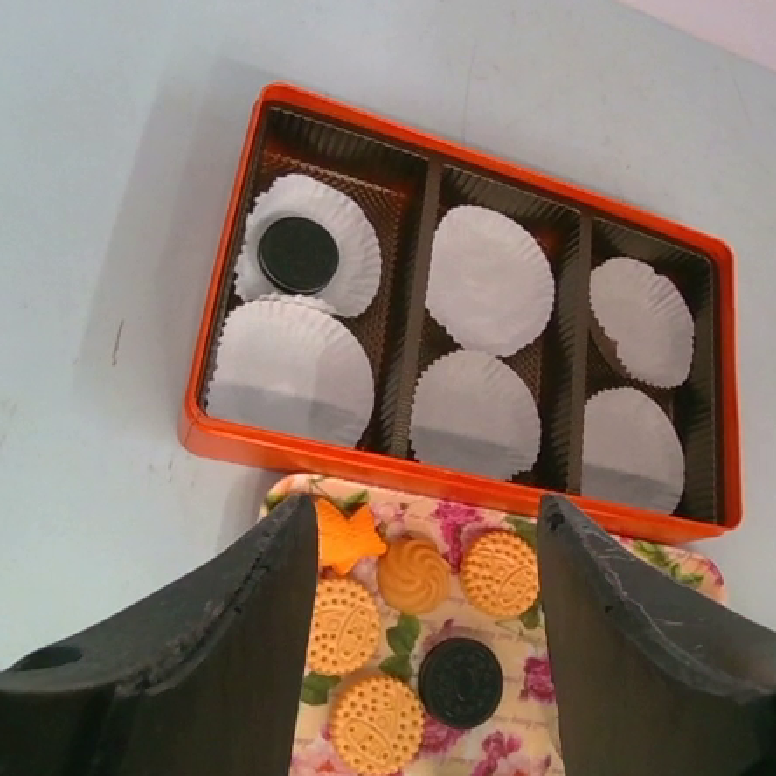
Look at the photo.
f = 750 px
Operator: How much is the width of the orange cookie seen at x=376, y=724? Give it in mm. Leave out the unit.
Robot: 47
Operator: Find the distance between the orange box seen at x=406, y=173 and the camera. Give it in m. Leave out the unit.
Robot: 0.454
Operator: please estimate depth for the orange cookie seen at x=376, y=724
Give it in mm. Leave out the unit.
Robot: 374
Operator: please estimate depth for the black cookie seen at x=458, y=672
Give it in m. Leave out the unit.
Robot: 0.394
